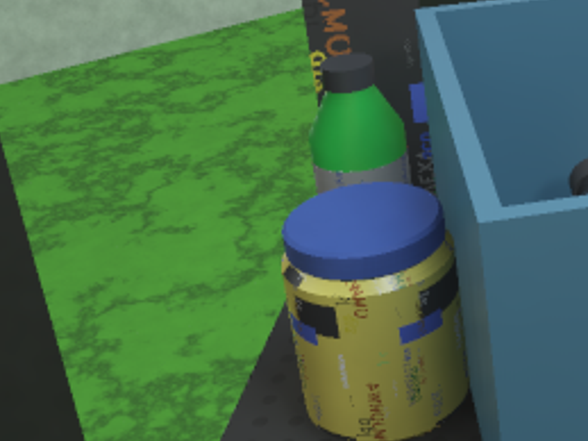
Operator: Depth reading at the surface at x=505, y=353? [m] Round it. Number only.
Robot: 0.44
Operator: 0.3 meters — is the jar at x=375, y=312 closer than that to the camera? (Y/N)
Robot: N.
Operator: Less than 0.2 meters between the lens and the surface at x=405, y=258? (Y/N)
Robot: N.
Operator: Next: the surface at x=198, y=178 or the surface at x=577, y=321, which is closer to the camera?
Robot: surface at x=577, y=321
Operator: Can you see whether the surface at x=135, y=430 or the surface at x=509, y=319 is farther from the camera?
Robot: surface at x=135, y=430
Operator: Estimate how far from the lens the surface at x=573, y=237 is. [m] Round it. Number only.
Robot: 0.42
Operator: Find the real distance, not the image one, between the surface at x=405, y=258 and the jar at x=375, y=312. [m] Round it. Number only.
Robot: 0.03
